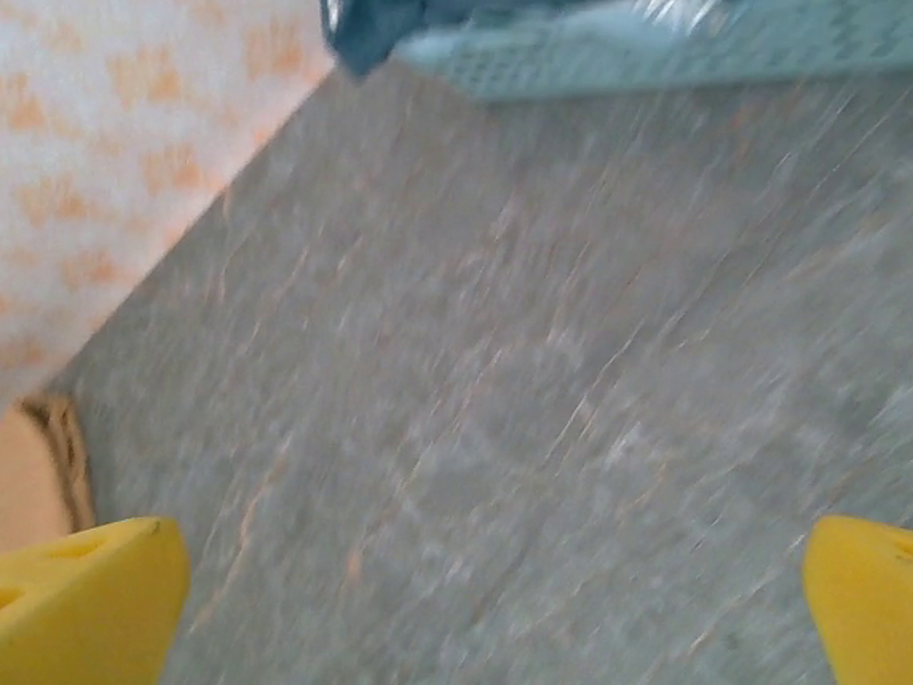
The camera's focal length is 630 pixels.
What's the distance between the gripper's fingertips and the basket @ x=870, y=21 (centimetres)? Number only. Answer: 27.1
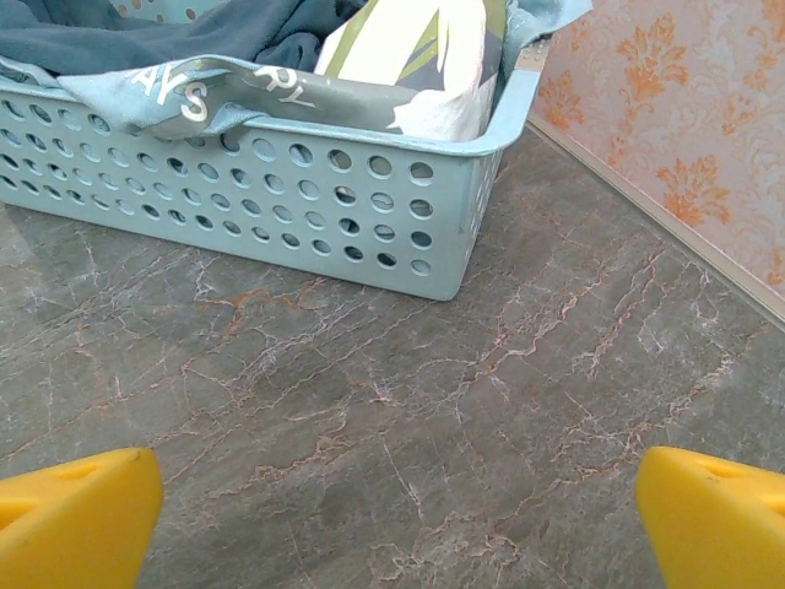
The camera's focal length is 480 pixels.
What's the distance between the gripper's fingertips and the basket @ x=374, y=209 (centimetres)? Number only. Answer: 10.9
